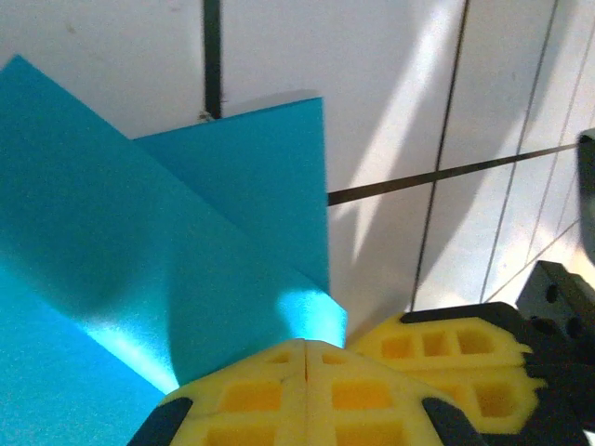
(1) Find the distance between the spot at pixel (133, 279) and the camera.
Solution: ~6.3 cm
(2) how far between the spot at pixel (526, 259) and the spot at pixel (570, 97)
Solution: ~12.9 cm
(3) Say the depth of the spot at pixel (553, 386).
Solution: ~9.8 cm
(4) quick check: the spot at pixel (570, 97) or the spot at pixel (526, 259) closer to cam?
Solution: The spot at pixel (570, 97)
